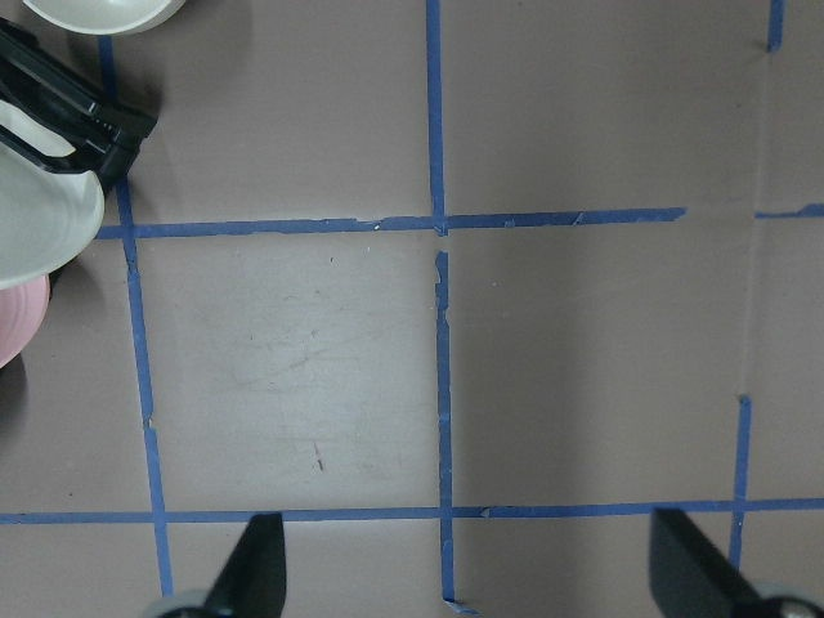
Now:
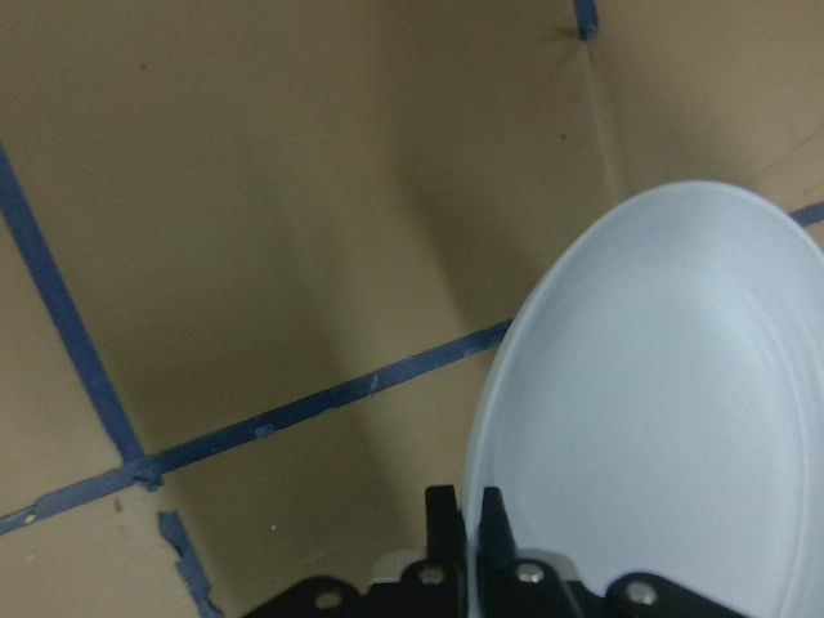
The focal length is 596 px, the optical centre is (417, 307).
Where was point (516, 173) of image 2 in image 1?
[703, 119]
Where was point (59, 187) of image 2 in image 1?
[461, 56]
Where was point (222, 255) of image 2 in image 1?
[524, 116]
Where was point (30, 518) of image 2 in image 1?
[377, 227]
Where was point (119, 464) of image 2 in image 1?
[430, 214]
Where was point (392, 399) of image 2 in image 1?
[585, 232]
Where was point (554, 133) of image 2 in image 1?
[733, 102]
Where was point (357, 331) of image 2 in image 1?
[580, 183]
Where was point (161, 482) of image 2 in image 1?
[446, 233]
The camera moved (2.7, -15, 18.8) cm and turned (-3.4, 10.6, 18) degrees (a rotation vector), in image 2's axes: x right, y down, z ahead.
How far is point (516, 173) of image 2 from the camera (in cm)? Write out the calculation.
Match in image 1: (703, 119)
Lens distortion: small
Corrected for the turn = (703, 119) rotated by (3.4, -10.6, -18) degrees = (511, 32)
Parallax in y = 32 − 173 = -141 px
Pixels from centre = 32 − 307 = -275 px
Depth = (focal length × move down − pixels from centre × move ahead) ÷ parallax = (596 × (-15) − (-275) × 18.8) ÷ (-141) = (-8940 − (-5170)) ÷ (-141) = -3770 ÷ (-141) = 26.7 cm
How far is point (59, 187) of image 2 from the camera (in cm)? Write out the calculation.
Match in image 1: (461, 56)
Lens distortion: small
Corrected for the turn = (461, 56) rotated by (3.4, -10.6, -18) degrees = (263, 26)
Parallax in x = 263 − 59 = 204 px
Pixels from centre = 263 − 417 = -154 px
Depth = (focal length × move right − pixels from centre × move ahead) ÷ parallax = (596 × 2.7 − (-154) × 18.8) ÷ 204 = (1609.2 − (-2895.2)) ÷ 204 = 4504.4 ÷ 204 = 22.1 cm
